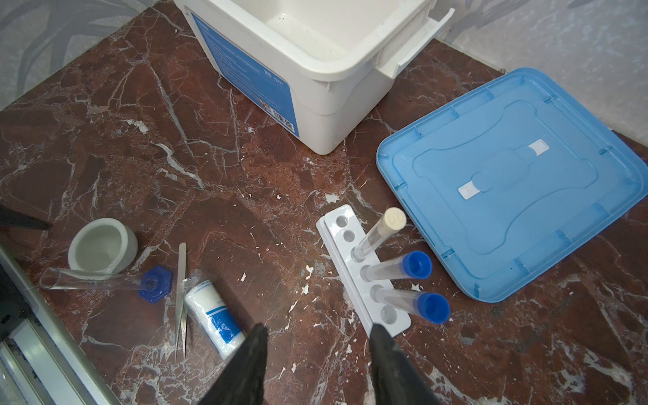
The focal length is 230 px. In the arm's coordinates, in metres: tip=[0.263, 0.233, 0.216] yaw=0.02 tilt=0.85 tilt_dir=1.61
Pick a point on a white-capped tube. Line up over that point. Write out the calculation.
White-capped tube: at (203, 301)
Going straight down, the gripper lands at: (317, 313)
Error right in the picture ≈ -0.131 m
Error up in the picture ≈ 0.015 m
Picture right, in the arm's axes = (cos(yaw), sin(yaw)) = (cos(0.02), sin(0.02)) = (1.000, 0.020)
Picture up, in the arm's axes = (-sin(yaw), cos(yaw)) = (-0.020, 1.000)
Move = error right · picture right + error up · picture up = -0.131 · (1.000, 0.020) + 0.015 · (-0.020, 1.000) = (-0.131, 0.012) m
Target = tip + move = (0.263, 0.233) + (-0.131, 0.012) = (0.132, 0.245) m
Length of the move = √((-0.131)² + 0.012²) = 0.132 m
Lined up to begin with (within 0.02 m)? 0.132 ≥ 0.02, so no
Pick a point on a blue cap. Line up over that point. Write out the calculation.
Blue cap: at (433, 305)
Going straight down, the gripper lands at: (317, 313)
Error right in the picture ≈ 0.070 m
Error up in the picture ≈ 0.009 m
Picture right, in the arm's axes = (cos(yaw), sin(yaw)) = (cos(0.02), sin(0.02)) = (1.000, 0.020)
Picture up, in the arm's axes = (-sin(yaw), cos(yaw)) = (-0.020, 1.000)
Move = error right · picture right + error up · picture up = 0.070 · (1.000, 0.020) + 0.009 · (-0.020, 1.000) = (0.070, 0.010) m
Target = tip + move = (0.263, 0.233) + (0.070, 0.010) = (0.333, 0.243) m
Length of the move = √(0.070² + 0.010²) = 0.071 m
Lined up to begin with (within 0.02 m)? 0.071 ≥ 0.02, so no
